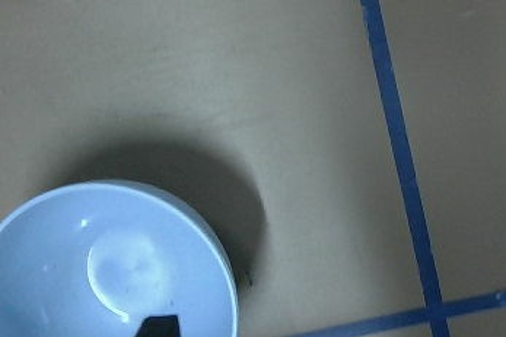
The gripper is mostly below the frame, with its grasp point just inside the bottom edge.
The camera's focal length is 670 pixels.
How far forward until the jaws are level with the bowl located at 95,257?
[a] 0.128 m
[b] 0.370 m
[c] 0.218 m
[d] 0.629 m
c
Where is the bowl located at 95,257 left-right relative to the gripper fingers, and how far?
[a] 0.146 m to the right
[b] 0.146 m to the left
b
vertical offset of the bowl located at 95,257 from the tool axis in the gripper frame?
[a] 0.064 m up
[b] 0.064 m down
b
